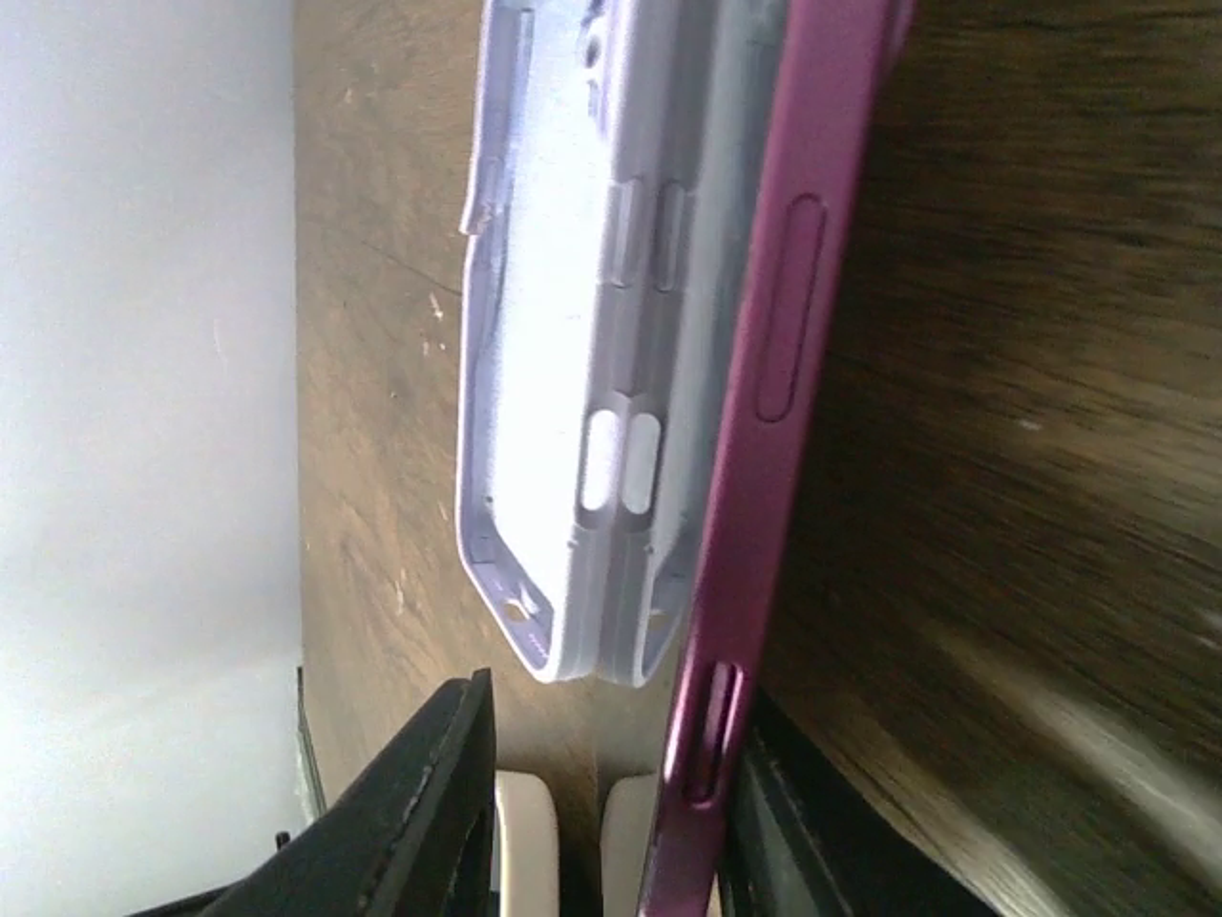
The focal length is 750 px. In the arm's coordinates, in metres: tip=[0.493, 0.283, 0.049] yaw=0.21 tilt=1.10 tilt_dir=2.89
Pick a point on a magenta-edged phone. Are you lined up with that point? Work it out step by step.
Magenta-edged phone: pixel (842, 46)
Where the gripper would land if lowered vertically: (796, 689)
Offset right in the picture ≈ 0.035 m
Offset up in the picture ≈ 0.071 m
Picture right, in the arm's axes = (cos(yaw), sin(yaw)) = (cos(0.21), sin(0.21)) = (0.978, 0.208)
Picture up, in the arm's axes = (-sin(yaw), cos(yaw)) = (-0.208, 0.978)
Move = offset right × picture right + offset up × picture up = 0.035 × (0.978, 0.208) + 0.071 × (-0.208, 0.978) = (0.019, 0.077) m
Goal = tip + move = (0.493, 0.283) + (0.019, 0.077) = (0.512, 0.360) m
Length of the move = √(0.019² + 0.077²) = 0.079 m
Lined up (within 0.02 m)? 0.079 ≥ 0.02, so no
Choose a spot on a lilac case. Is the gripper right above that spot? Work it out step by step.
Lilac case: pixel (548, 497)
Where the gripper would land if lowered vertically: (796, 689)
Offset right in the picture ≈ -0.078 m
Offset up in the picture ≈ 0.024 m
Picture right, in the arm's axes = (cos(yaw), sin(yaw)) = (cos(0.21), sin(0.21)) = (0.978, 0.208)
Picture up, in the arm's axes = (-sin(yaw), cos(yaw)) = (-0.208, 0.978)
Move = offset right × picture right + offset up × picture up = -0.078 × (0.978, 0.208) + 0.024 × (-0.208, 0.978) = (-0.081, 0.007) m
Goal = tip + move = (0.493, 0.283) + (-0.081, 0.007) = (0.412, 0.290) m
Length of the move = √((-0.081)² + 0.007²) = 0.081 m
Lined up (within 0.02 m)? 0.081 ≥ 0.02, so no
